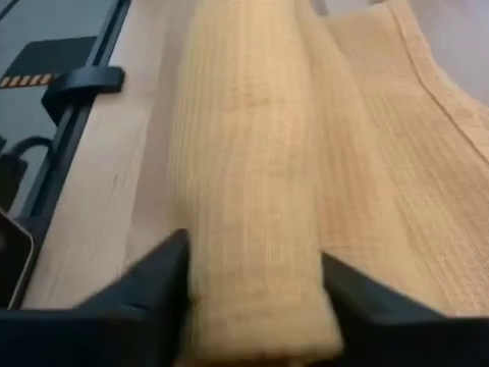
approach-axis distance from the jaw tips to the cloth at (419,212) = 29 mm
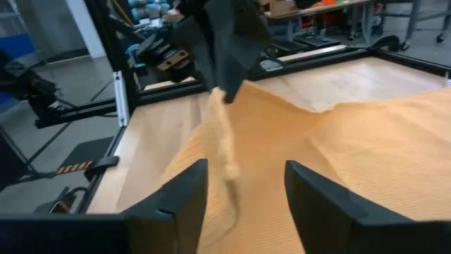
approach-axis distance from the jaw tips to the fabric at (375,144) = 218 mm
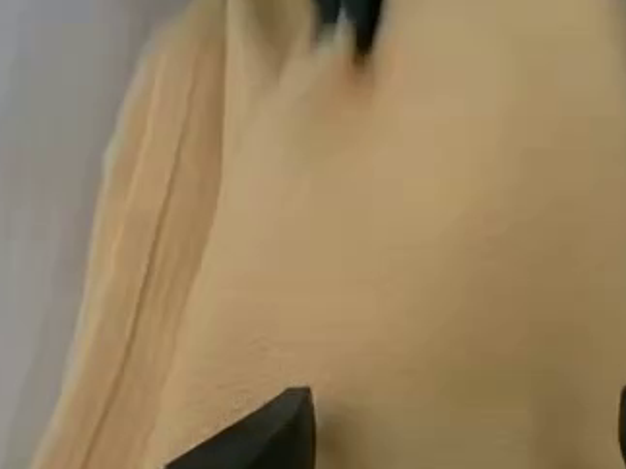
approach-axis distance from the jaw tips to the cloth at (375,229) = 61 mm
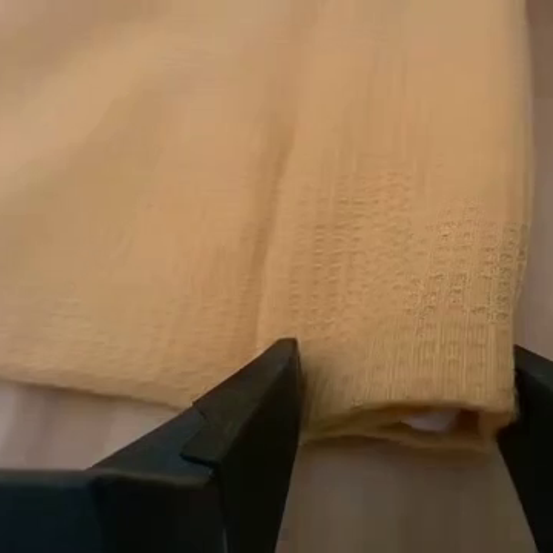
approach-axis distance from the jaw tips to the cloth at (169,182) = 47 mm
